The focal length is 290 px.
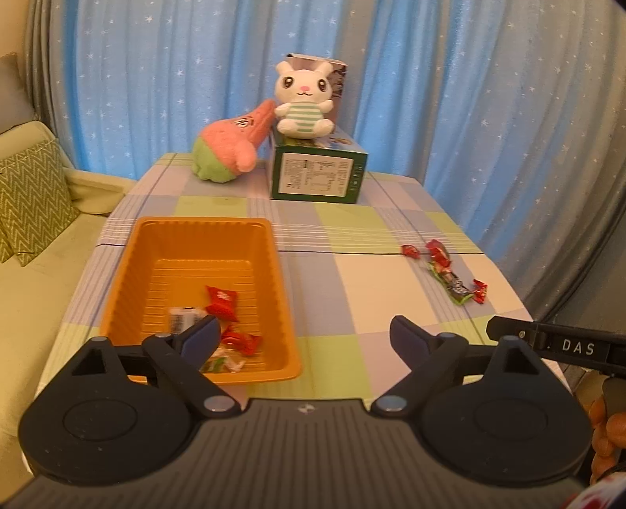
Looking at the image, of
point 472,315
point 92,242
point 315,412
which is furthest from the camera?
point 92,242

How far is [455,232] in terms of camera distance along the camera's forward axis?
26.78 inches

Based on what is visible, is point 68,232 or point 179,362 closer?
point 179,362

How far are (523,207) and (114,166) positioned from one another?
1784 millimetres

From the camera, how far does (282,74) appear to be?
0.558 meters

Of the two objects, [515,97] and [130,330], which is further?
[515,97]

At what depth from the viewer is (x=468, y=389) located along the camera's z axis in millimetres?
61

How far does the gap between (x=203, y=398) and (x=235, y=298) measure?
346mm

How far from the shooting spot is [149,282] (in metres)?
0.388

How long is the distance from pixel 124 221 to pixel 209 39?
653mm

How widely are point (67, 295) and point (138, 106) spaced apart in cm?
74.9

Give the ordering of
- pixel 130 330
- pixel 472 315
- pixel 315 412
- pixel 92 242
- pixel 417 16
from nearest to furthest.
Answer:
pixel 315 412
pixel 130 330
pixel 472 315
pixel 417 16
pixel 92 242

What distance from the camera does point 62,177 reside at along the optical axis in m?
0.846

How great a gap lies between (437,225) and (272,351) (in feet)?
1.764

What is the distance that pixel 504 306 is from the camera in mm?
490

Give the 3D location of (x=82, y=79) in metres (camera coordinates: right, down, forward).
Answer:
(-0.974, -0.738, 0.787)

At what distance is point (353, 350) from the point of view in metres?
0.376

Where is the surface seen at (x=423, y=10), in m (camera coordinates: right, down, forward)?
(0.342, -0.737, 0.615)

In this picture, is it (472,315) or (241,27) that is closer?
(472,315)

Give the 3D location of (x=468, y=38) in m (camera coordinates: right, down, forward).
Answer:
(0.495, -0.673, 0.641)

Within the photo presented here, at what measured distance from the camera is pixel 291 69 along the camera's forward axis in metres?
0.560

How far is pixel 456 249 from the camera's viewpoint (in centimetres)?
61.8

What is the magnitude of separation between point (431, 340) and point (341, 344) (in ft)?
0.977
